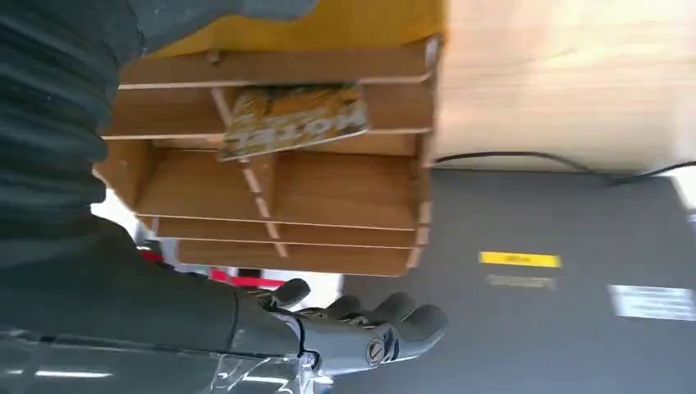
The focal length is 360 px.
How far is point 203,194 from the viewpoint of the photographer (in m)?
0.255

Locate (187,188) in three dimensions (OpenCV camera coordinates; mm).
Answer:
(-117, -8, 258)

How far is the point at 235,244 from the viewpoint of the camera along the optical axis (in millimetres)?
281

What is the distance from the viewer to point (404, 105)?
0.185 m

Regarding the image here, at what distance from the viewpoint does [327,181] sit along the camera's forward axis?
25.0 centimetres

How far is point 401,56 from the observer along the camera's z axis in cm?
17.0

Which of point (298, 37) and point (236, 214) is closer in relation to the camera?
point (298, 37)

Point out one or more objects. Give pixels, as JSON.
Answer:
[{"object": "card", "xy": [294, 121]}]

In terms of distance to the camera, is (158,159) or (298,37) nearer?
(298,37)

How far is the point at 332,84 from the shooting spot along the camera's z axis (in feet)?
0.556

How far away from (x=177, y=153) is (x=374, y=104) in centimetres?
17.0

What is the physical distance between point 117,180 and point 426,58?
21.1cm

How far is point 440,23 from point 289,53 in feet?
0.244

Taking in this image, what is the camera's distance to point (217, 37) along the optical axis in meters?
0.171

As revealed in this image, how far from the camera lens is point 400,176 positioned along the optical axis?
24.9 cm

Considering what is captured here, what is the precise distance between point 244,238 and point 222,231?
0.064 ft

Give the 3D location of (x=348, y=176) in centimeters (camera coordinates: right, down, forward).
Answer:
(0.0, -1.7, 25.1)
